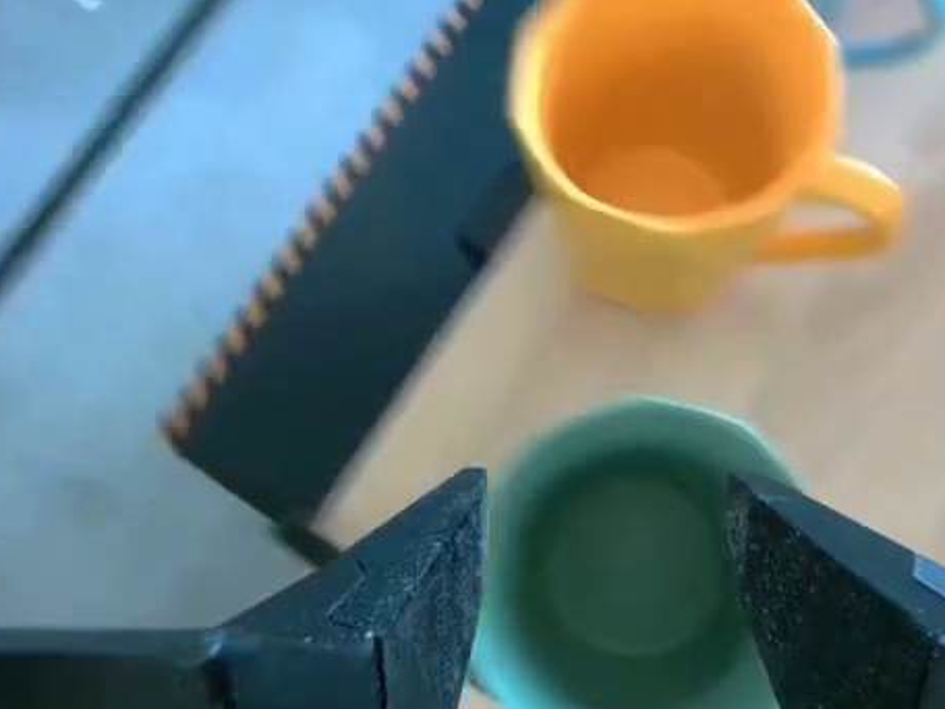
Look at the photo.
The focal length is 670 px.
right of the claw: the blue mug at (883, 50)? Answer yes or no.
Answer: yes
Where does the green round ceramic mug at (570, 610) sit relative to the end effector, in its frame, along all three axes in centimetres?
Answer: left 0.3 cm, down 6.2 cm, forward 4.7 cm
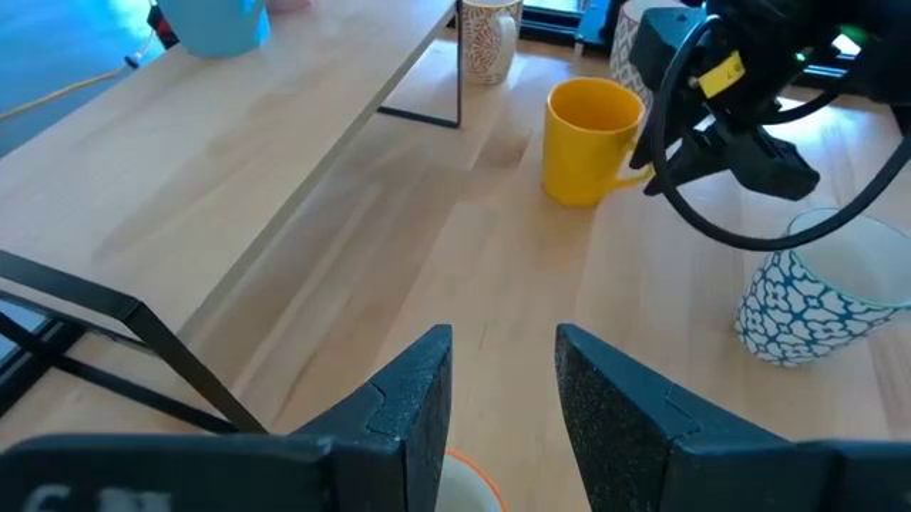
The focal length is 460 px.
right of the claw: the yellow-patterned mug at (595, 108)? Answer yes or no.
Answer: yes
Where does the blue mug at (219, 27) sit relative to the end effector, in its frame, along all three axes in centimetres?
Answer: left 19.8 cm, up 10.5 cm, forward 29.9 cm
